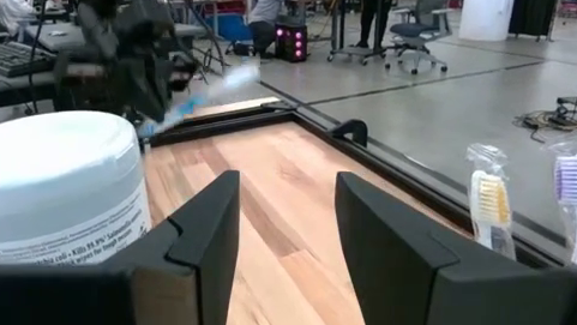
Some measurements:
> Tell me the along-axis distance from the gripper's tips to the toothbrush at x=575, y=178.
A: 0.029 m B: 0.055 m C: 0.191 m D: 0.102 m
D
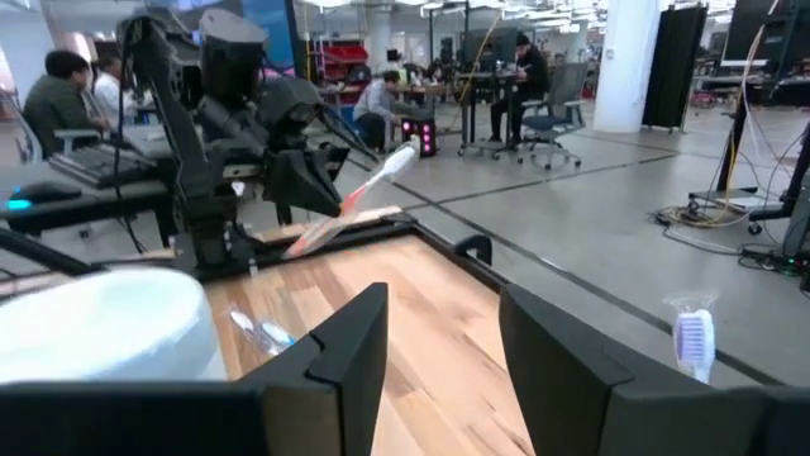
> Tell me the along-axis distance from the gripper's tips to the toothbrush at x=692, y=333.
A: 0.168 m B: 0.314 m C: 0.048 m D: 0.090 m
D
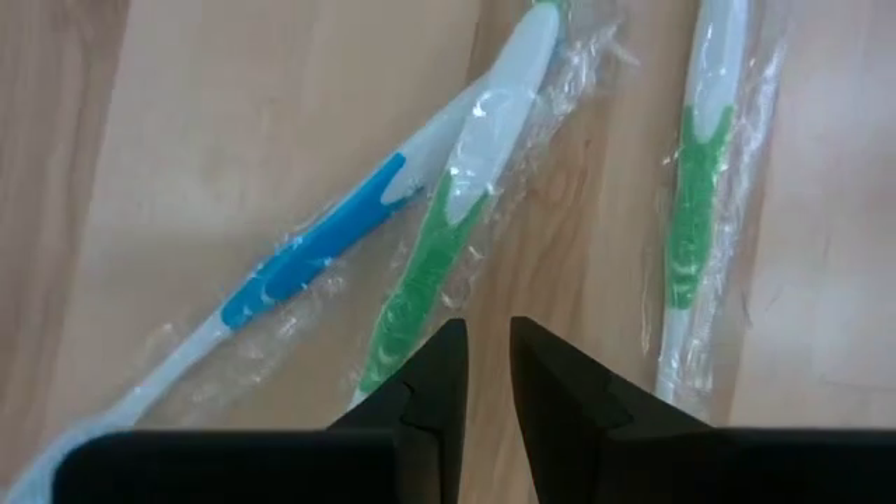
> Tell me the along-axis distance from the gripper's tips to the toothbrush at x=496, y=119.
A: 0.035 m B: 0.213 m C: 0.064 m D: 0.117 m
A
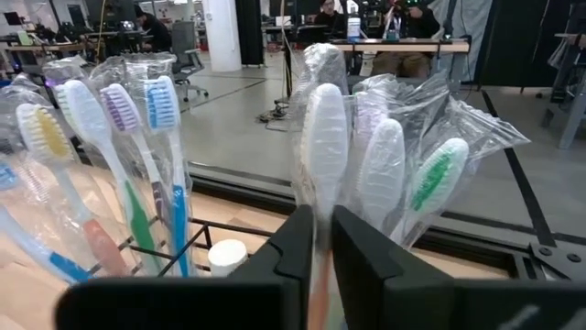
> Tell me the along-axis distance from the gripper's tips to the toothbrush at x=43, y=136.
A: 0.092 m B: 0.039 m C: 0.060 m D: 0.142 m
B
